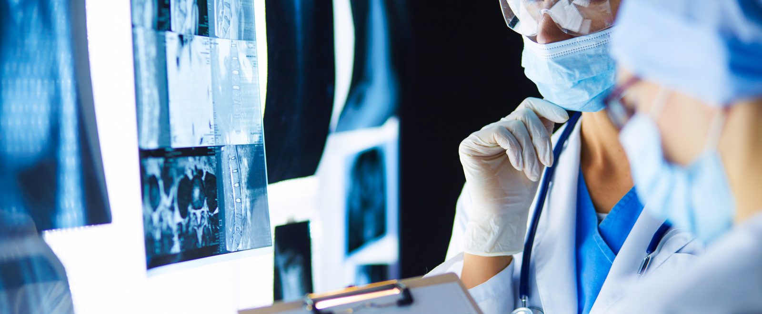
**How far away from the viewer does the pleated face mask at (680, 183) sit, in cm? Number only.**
54.7

